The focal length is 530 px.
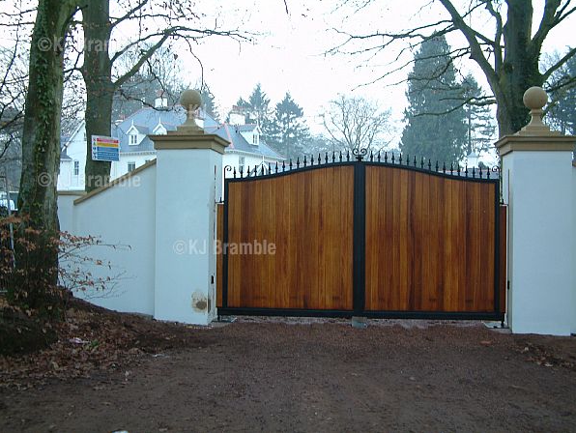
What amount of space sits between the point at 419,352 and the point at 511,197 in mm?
2418

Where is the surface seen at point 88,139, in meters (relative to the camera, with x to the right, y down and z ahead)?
(-4.45, -1.71, 11.73)

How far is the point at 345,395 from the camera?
4.38m

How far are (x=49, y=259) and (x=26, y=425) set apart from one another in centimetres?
243

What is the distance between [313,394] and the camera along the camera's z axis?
4392 mm

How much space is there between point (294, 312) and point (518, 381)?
298 centimetres

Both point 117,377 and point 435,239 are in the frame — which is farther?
point 435,239

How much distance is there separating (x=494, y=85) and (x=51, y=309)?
946 cm

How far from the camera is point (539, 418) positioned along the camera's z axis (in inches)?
156

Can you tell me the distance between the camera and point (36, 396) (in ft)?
13.7

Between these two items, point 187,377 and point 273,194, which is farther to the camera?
point 273,194

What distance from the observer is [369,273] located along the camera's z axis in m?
6.93

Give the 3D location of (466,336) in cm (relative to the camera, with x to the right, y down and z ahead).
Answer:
(219, 148, 647)

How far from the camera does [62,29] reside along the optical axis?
5924 millimetres

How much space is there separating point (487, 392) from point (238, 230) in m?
3.78

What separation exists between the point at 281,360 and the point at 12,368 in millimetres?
2524

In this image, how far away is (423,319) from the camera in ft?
22.9

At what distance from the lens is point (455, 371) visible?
512 cm

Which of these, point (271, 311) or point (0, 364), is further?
point (271, 311)

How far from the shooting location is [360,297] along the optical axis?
6.90 metres

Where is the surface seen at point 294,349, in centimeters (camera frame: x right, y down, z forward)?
(7, 148, 585)
